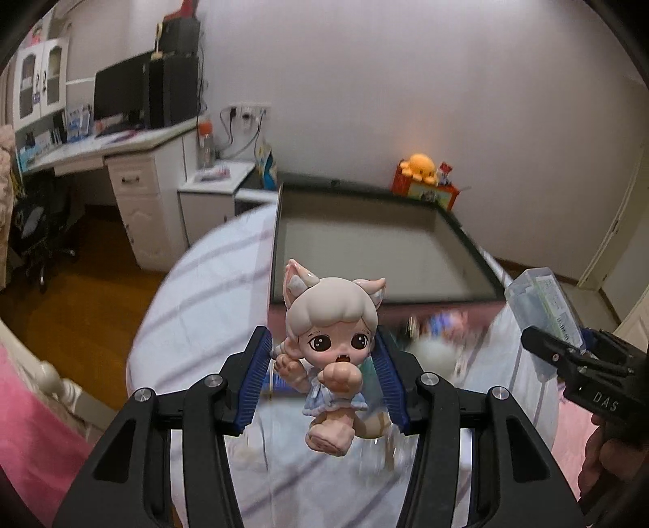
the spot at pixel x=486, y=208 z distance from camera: 1.392 m.
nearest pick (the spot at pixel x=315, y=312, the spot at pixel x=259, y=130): The spot at pixel x=315, y=312.
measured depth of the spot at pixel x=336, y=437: 0.085 m.
